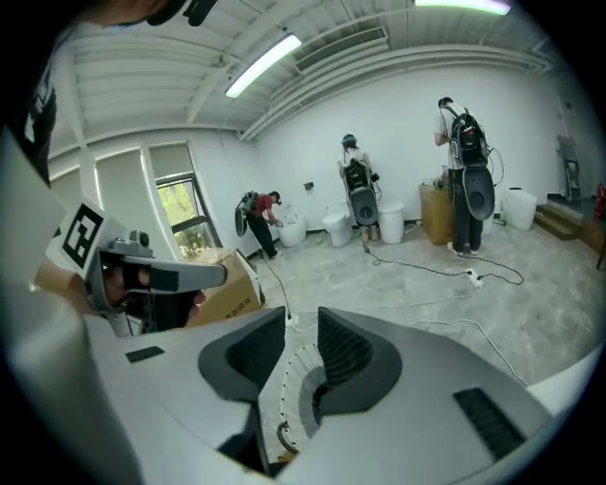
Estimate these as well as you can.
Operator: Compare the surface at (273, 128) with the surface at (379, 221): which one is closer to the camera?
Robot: It looks like the surface at (379, 221) is nearer.
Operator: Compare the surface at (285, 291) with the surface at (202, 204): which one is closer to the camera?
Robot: It looks like the surface at (285, 291) is nearer.
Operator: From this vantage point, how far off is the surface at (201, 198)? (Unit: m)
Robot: Approximately 2.22 m.
